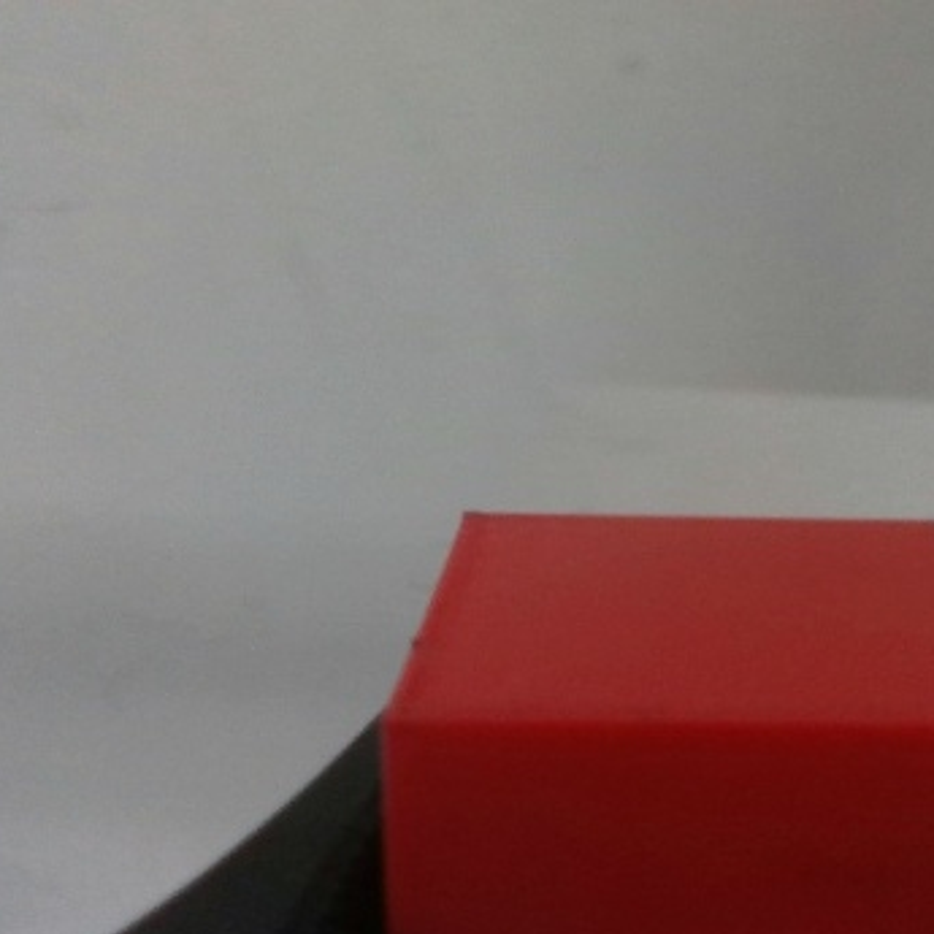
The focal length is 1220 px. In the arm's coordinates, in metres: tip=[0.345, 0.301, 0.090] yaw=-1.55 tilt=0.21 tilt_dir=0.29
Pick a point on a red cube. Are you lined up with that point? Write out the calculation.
Red cube: pixel (756, 745)
Going straight down, the gripper lands at: (710, 810)
Error right in the image ~ 0.003 m
Error up in the image ~ 0.015 m
Image right, in the arm's axes = (cos(yaw), sin(yaw)) = (cos(-1.55), sin(-1.55)) = (0.021, -1.000)
Image up, in the arm's axes = (-sin(yaw), cos(yaw)) = (1.000, 0.021)
Move = error right * image right + error up * image up = 0.003 * (0.021, -1.000) + 0.015 * (1.000, 0.021) = (0.015, -0.003) m
New position = tip + move = (0.345, 0.301) + (0.015, -0.003) = (0.360, 0.298) m
Length of the move = sqrt(0.015**2 + (-0.003)**2) = 0.015 m
Lined up (within 0.02 m)? 0.015 < 0.02, so yes
